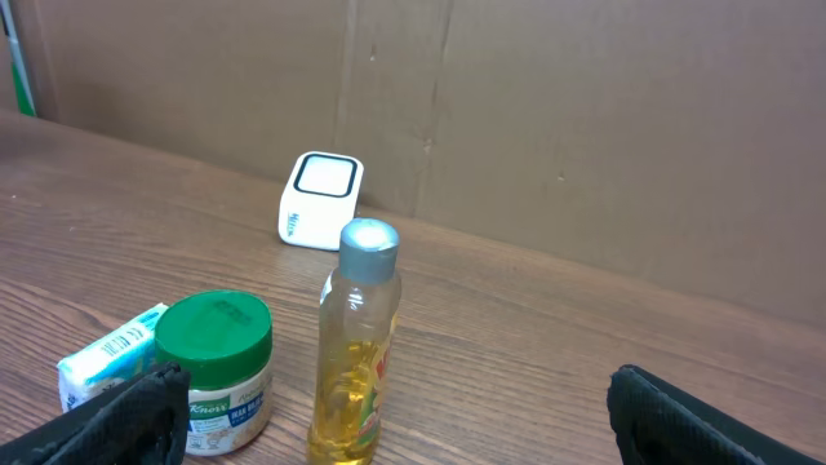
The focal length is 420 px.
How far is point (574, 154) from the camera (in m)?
0.56
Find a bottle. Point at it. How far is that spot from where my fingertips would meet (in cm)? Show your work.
Where the fingertips would meet: pixel (408, 384), depth ≈ 9.5 cm
Bottle: pixel (363, 288), depth ≈ 21.7 cm
Ahead = object depth - fingertip depth = 21.7 - 9.5 = 12.2 cm
Right of the fingertips ≈ -2.3 cm
Down from the fingertips ≈ -0.5 cm
Total distance = √(ahead² + right² + down²) = √(12.2² + (-2.3)² + (-0.5)²) = 12.4 cm
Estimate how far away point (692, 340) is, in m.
0.47
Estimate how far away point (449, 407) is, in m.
0.33
